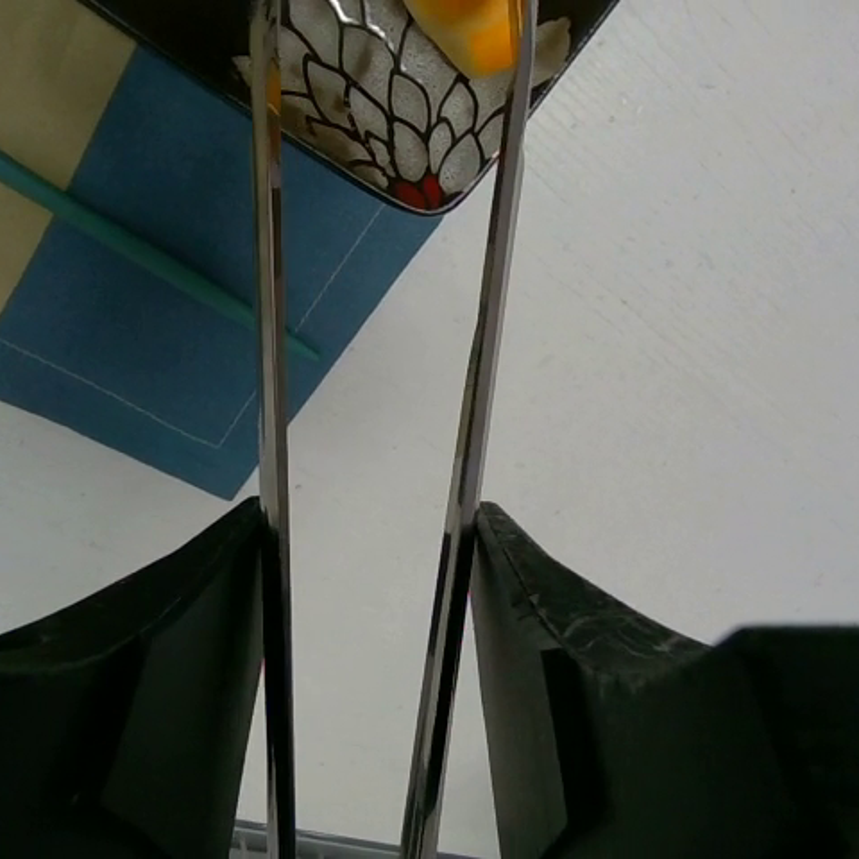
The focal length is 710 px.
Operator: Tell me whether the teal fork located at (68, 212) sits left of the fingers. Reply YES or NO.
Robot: YES
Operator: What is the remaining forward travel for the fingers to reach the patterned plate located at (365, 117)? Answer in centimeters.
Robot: 12.7 centimeters
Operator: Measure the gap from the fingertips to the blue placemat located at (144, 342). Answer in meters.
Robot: 0.146 meters
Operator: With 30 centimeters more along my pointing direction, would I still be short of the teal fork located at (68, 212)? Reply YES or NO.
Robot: NO
